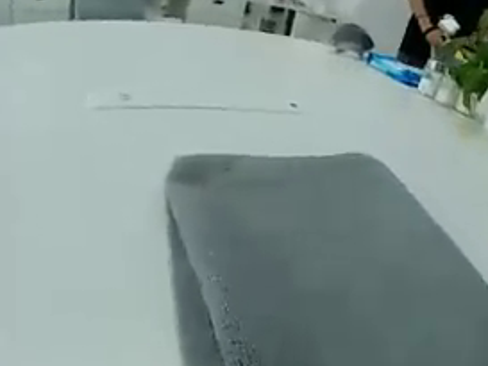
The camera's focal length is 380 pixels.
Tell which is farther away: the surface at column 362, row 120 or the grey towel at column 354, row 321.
surface at column 362, row 120
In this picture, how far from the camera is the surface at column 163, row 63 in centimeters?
53.4
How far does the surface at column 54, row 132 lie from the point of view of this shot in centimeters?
30.0
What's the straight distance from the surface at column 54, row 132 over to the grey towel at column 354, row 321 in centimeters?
27.9
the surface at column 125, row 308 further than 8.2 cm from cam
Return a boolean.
True
